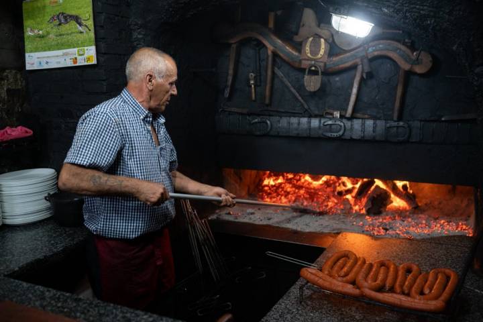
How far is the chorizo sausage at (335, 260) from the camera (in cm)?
259.6
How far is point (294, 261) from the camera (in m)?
2.718
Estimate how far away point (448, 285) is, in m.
2.207
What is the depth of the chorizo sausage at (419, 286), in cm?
222.7
